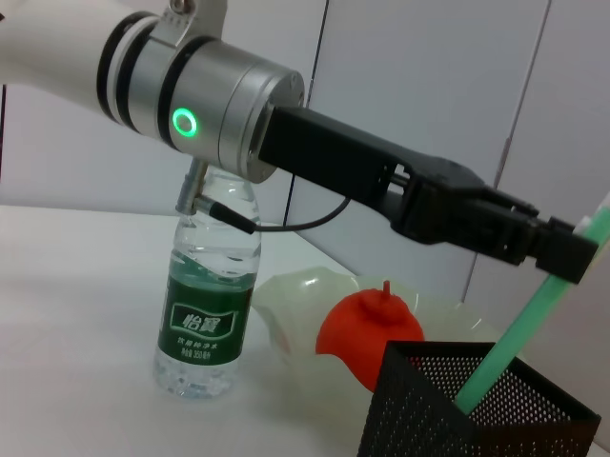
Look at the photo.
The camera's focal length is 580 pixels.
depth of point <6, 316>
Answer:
Maybe 0.456 m.
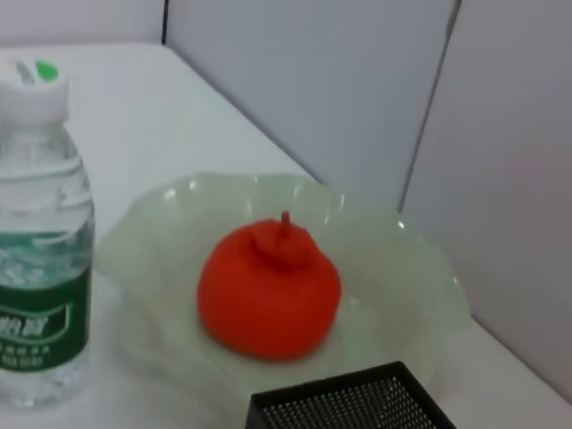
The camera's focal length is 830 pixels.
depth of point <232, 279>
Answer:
Maybe 0.483 m.
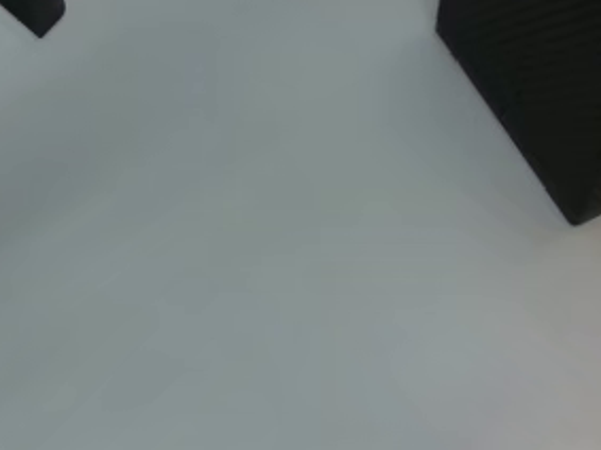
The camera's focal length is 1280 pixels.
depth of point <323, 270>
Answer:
Maybe 0.337 m.
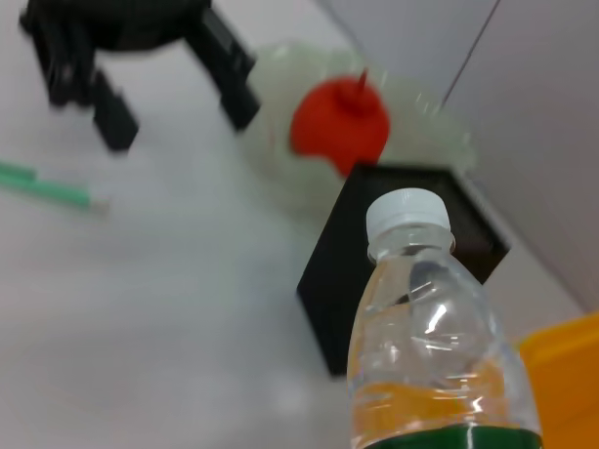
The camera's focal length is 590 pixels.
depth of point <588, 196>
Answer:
Maybe 0.492 m.
